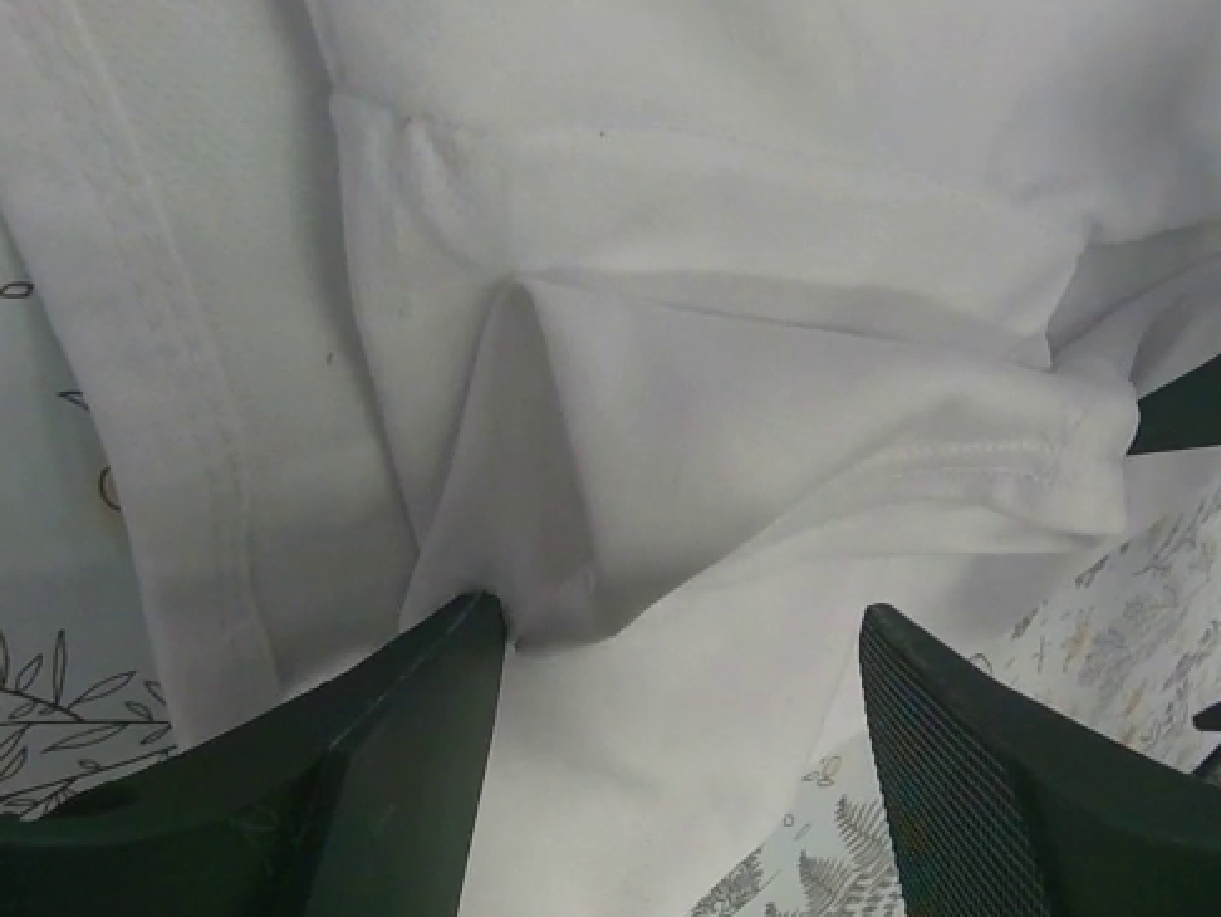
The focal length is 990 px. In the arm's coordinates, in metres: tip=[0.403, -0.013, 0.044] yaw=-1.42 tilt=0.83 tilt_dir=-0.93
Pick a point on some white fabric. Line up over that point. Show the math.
White fabric: at (732, 179)
Spot straight below the gripper: (551, 543)
Error right in the image ≈ 0.034 m
Error up in the image ≈ 0.057 m
Image right, in the arm's axes = (cos(yaw), sin(yaw)) = (cos(-1.42), sin(-1.42)) = (0.150, -0.989)
Image up, in the arm's axes = (-sin(yaw), cos(yaw)) = (0.989, 0.150)
Move = error right * image right + error up * image up = 0.034 * (0.150, -0.989) + 0.057 * (0.989, 0.150) = (0.061, -0.025) m
Target = tip + move = (0.403, -0.013) + (0.061, -0.025) = (0.464, -0.038) m
Distance to move = sqrt(0.061^2 + (-0.025)^2) = 0.066 m
Lined up already (within 0.02 m)? 0.066 >= 0.02, so no
